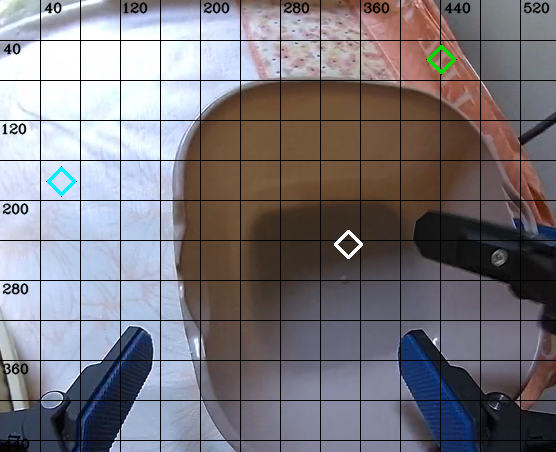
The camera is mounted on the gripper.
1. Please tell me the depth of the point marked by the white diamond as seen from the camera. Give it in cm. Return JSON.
{"value_cm": 15.9}
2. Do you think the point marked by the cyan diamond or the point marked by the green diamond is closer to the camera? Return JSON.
{"value": "point marked by the cyan diamond"}
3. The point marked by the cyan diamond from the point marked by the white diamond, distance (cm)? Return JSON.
{"value_cm": 15.7}
